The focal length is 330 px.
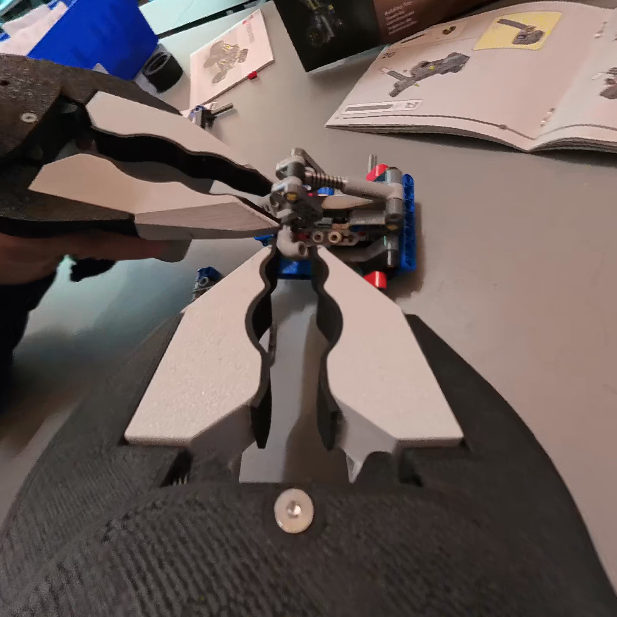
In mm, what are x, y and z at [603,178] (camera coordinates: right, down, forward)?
(129, -58, 147)

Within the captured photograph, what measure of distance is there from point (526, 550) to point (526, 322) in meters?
0.109

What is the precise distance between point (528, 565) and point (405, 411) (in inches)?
1.08

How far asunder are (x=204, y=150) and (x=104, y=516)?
146 millimetres

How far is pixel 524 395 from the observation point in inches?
5.13

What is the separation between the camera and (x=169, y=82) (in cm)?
39.1

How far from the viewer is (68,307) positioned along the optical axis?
28.4 cm

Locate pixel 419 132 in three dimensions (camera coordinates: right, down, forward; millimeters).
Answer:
(68, -110, 199)

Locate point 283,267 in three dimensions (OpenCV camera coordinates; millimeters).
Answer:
(-13, -22, 164)

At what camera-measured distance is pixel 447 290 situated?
0.512 ft

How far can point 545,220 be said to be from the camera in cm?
15.0

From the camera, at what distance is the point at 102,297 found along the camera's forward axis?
269 millimetres

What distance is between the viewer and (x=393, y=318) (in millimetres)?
94

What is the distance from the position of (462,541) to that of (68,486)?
0.062 m

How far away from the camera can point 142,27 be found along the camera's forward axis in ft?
1.494

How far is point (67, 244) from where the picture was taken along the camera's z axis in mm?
146

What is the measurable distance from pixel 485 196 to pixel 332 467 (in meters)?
0.147

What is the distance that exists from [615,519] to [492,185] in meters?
0.137
